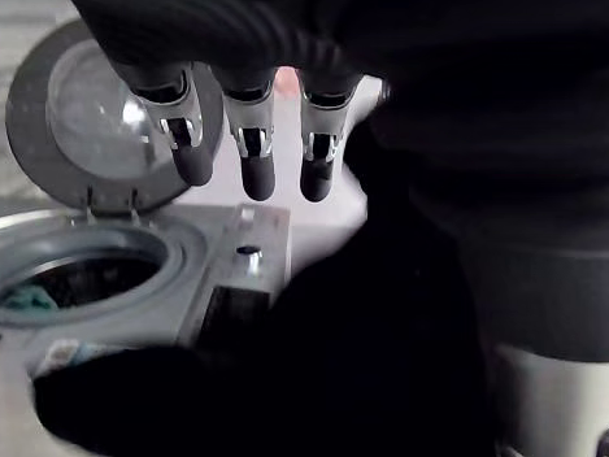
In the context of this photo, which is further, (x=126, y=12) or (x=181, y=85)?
(x=181, y=85)

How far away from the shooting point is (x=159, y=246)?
2.380ft

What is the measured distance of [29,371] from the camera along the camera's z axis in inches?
17.46

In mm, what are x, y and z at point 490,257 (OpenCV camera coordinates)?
(31, 5, 63)

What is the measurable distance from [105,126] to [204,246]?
32.8cm

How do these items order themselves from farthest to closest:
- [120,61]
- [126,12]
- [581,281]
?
[120,61] > [126,12] > [581,281]

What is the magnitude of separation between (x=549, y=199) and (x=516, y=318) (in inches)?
0.88

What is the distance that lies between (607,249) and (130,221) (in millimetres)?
818

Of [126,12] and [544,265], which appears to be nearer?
[544,265]

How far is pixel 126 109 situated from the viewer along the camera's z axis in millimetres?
818

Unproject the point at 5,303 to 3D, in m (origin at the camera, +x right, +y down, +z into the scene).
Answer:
(-0.430, 0.109, 0.602)

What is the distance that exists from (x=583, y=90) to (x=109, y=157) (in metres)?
0.863

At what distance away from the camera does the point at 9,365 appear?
1.495ft

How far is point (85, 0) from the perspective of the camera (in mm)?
81

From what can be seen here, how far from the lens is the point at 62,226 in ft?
2.547

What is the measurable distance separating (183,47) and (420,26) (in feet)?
0.179

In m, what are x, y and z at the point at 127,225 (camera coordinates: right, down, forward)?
(-0.331, -0.004, 0.776)

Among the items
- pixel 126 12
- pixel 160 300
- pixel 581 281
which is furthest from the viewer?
pixel 160 300

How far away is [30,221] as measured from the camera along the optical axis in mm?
803

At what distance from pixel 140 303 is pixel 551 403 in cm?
56.5

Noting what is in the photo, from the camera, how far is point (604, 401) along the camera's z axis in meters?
0.061

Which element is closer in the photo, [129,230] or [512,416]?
[512,416]

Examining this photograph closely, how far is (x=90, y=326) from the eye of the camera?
20.26 inches
